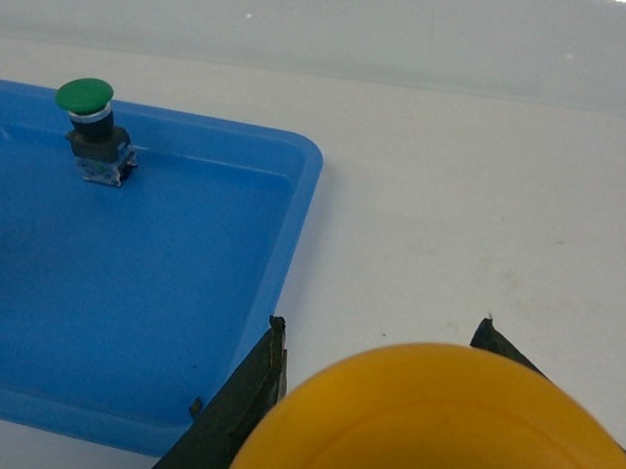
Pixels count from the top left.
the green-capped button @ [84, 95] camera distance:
34.0 cm
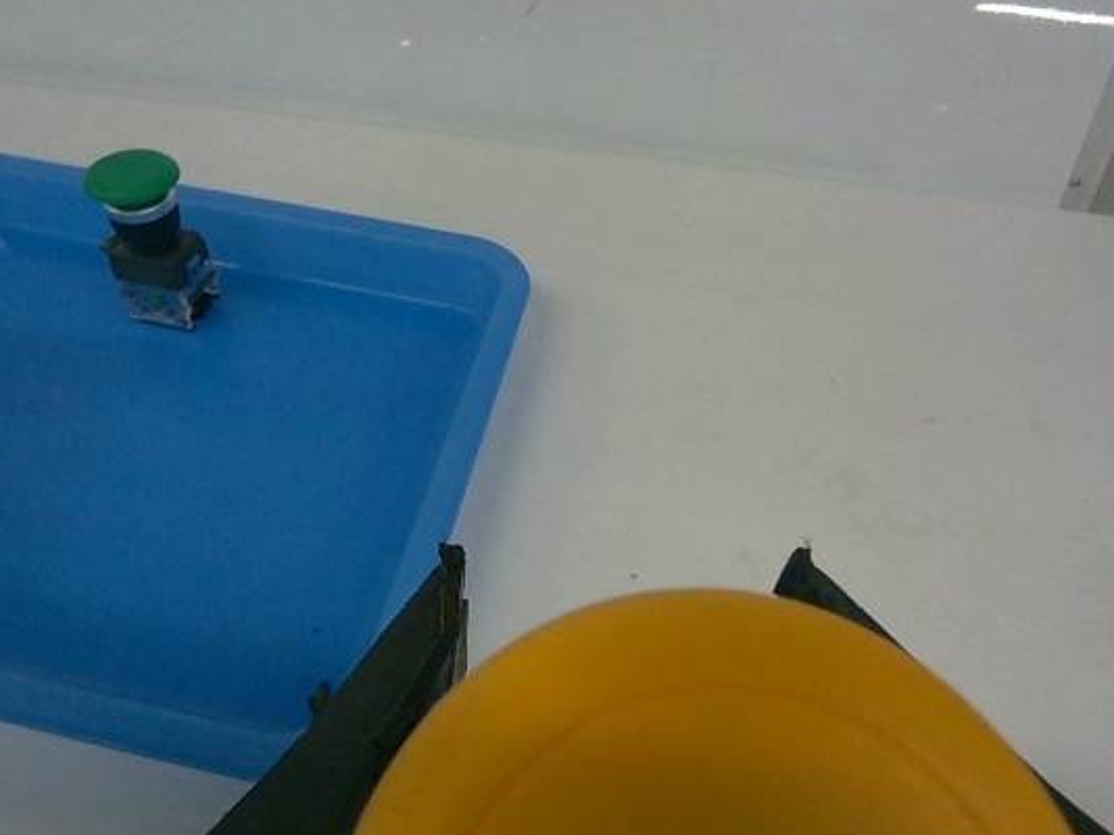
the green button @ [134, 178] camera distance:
34.1 cm
